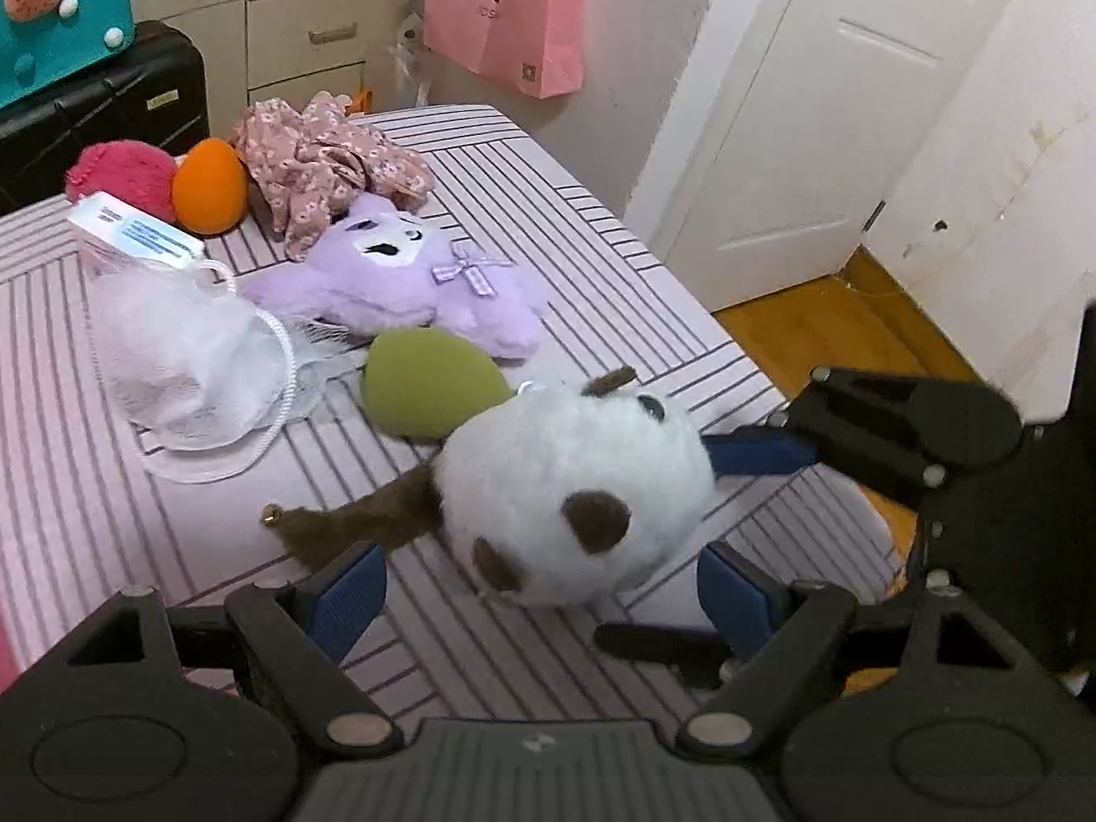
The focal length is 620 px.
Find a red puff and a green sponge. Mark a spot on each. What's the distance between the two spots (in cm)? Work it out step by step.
Red puff: pixel (127, 169), depth: about 21.7 cm
Green sponge: pixel (425, 378), depth: about 20.1 cm
Offset across the image: about 17.7 cm
Depth offset = 21.7 - 20.1 = 1.6 cm
Distance = sqrt(offset across the image^2 + depth offset^2) = sqrt(17.7^2 + 1.6^2) = 17.8 cm
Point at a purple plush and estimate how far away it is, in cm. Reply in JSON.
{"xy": [379, 270], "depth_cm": 21.6}
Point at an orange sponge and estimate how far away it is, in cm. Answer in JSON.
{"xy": [210, 195], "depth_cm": 23.7}
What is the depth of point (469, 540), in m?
0.167
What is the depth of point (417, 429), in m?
0.209
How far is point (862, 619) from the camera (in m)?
0.085
